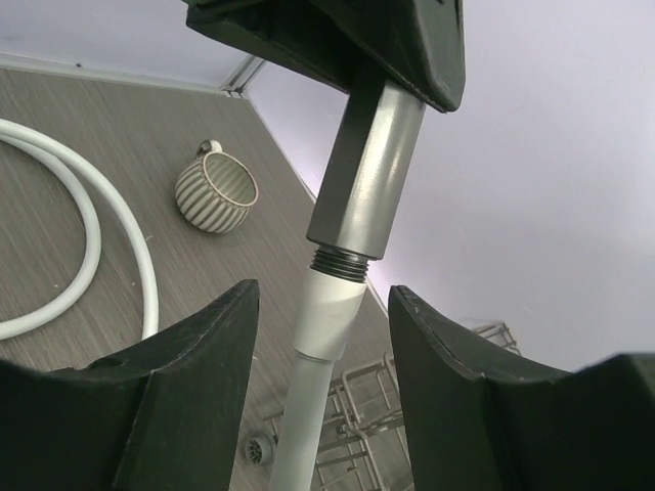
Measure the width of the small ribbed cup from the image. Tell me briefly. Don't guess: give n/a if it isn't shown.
About 9.3 cm across.
